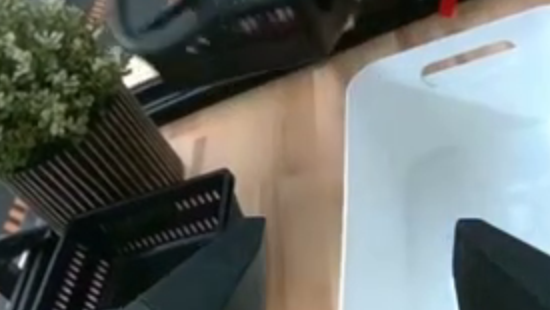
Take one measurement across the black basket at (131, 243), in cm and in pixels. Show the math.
Physical size ≈ 18.0 cm
Edge pixels: (30, 308), (232, 179)
Size in pixels = √((232 − 30)² + (308 − 179)²) = 240 px
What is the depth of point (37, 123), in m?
0.481
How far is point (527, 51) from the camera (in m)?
0.383
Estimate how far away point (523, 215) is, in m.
0.399
